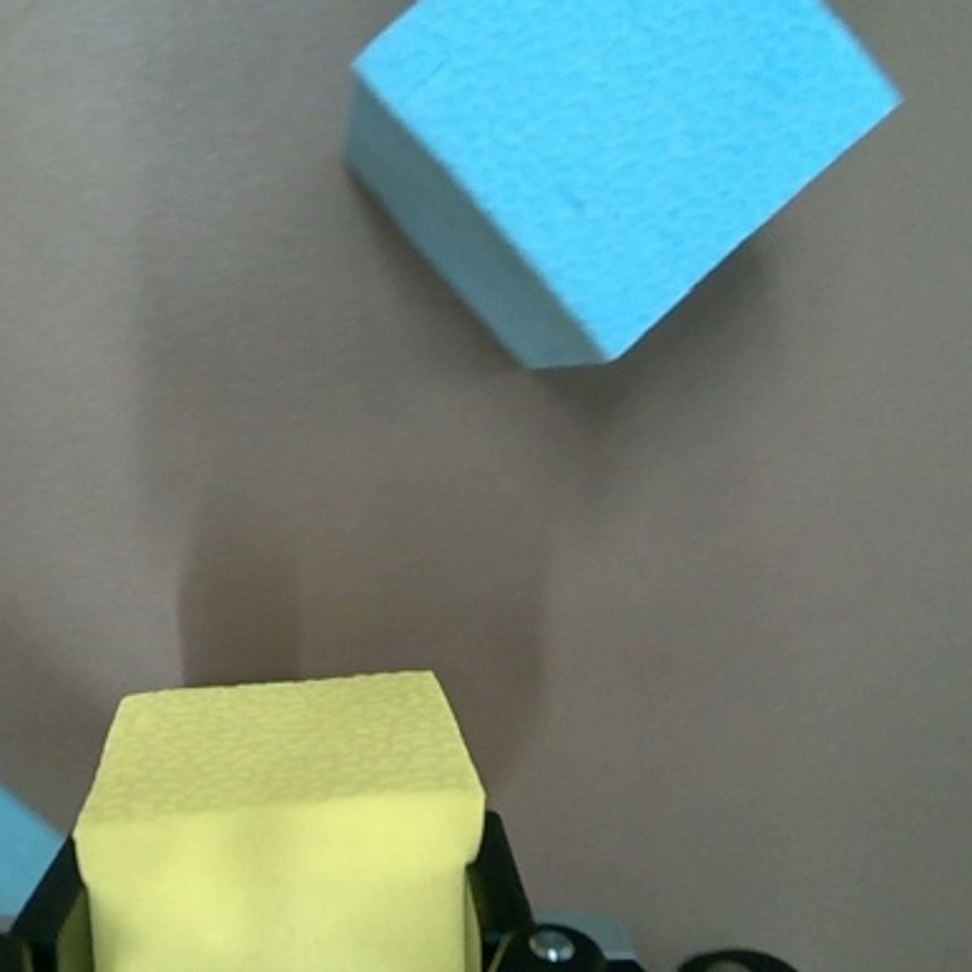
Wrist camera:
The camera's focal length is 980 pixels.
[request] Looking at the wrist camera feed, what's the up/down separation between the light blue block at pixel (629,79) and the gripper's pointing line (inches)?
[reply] Up by 4.9 in
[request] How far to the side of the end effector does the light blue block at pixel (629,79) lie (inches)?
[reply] Right by 2.0 in
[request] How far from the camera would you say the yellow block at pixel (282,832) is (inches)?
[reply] 5.1 in
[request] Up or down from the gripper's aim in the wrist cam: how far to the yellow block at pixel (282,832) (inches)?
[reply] Up by 0.8 in
